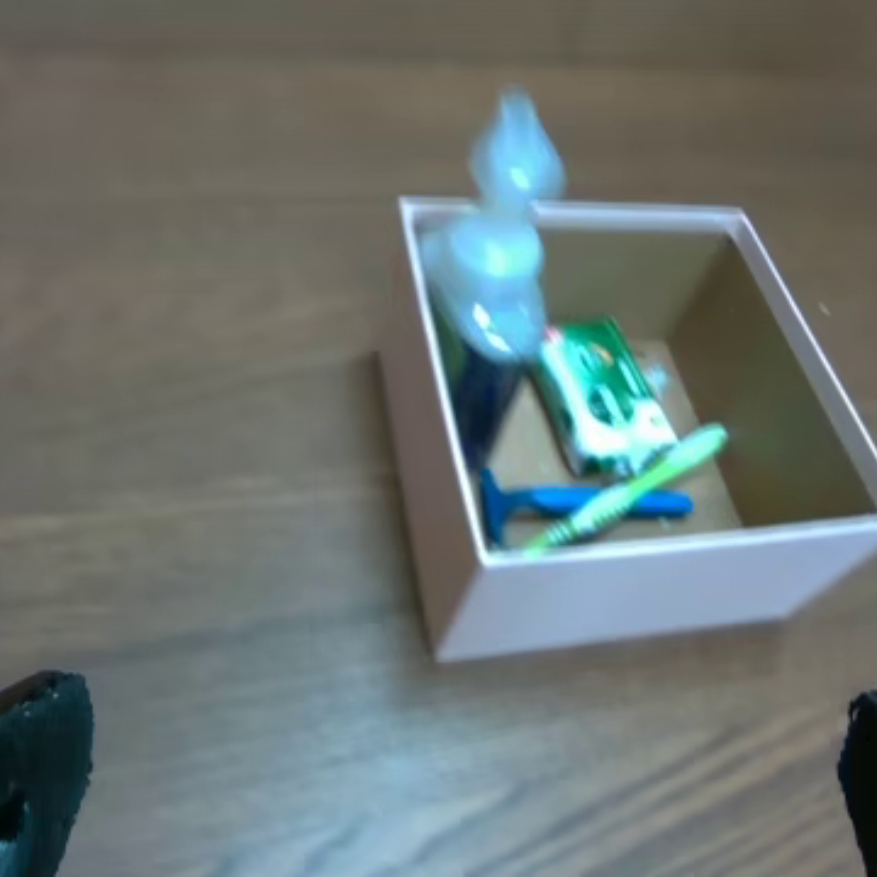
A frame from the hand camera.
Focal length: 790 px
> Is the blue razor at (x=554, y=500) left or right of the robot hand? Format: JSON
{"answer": "right"}
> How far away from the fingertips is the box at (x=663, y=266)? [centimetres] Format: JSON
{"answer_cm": 37.6}
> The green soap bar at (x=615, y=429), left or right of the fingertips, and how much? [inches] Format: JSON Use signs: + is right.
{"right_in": 3.1}
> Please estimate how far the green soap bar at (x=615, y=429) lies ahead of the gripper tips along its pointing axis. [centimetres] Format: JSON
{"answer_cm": 29.9}
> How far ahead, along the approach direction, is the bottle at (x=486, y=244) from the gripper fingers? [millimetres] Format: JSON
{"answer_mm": 248}
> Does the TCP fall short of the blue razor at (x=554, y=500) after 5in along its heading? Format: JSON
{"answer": true}
